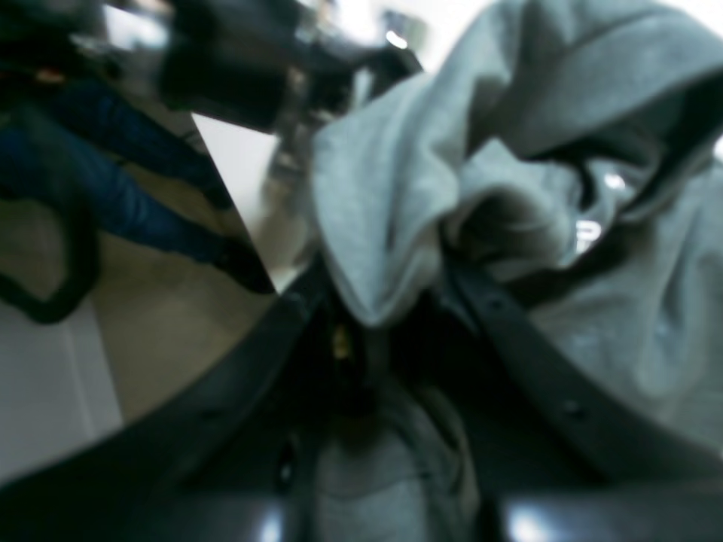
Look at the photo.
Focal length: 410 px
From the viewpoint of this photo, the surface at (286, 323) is 8.1 centimetres away.
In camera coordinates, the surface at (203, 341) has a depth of 126.7 centimetres.
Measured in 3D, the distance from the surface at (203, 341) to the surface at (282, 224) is 109.8 centimetres.
